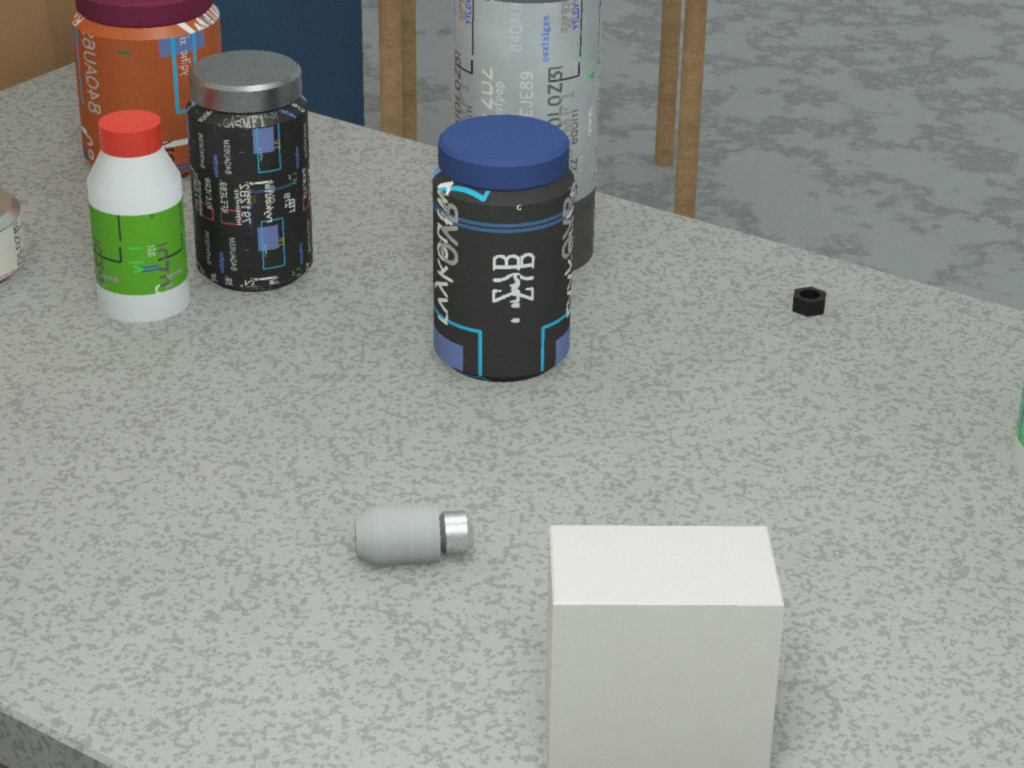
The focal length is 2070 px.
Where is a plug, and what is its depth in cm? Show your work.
Position in the image: (411, 534)
Opposite edges: (355, 537), (472, 531)
Apparent size = √((472 - 355)² + (537 - 531)²) = 117 px
Actual size ≈ 4.8 cm
Depth = focal length × actual size / apparent size = 2070 × 4.8 / 117 = 84.9 cm
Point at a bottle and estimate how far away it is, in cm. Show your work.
Position in the image: (137, 221)
Opposite edges: (128, 110), (145, 321)
Apparent size = √((145 - 128)² + (321 - 110)²) = 212 px
Actual size ≈ 10.5 cm
Depth = focal length × actual size / apparent size = 2070 × 10.5 / 212 = 102.5 cm
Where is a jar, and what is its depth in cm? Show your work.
Position in the image: (502, 247)
Opposite edges: (503, 115), (503, 381)
Apparent size = 381 - 115 = 266 px
Actual size ≈ 12.5 cm
Depth = focal length × actual size / apparent size = 2070 × 12.5 / 266 = 97.3 cm
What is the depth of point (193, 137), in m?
1.037
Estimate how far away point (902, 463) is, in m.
0.928
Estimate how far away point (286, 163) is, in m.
1.038
